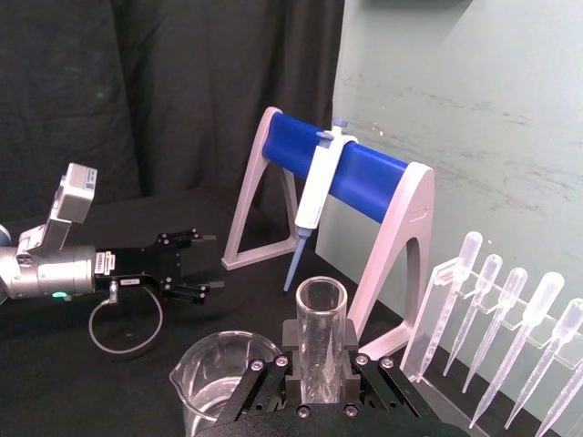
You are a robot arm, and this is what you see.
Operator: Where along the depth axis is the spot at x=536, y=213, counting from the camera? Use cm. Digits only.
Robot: 63.7
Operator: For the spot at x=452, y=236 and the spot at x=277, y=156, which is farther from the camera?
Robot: spot at x=452, y=236
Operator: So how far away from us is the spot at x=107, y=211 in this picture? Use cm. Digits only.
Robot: 77.1
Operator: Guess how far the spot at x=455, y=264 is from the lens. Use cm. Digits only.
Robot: 34.9
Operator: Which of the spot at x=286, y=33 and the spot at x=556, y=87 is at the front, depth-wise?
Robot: spot at x=556, y=87
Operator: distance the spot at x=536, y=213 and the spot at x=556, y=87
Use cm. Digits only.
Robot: 21.2
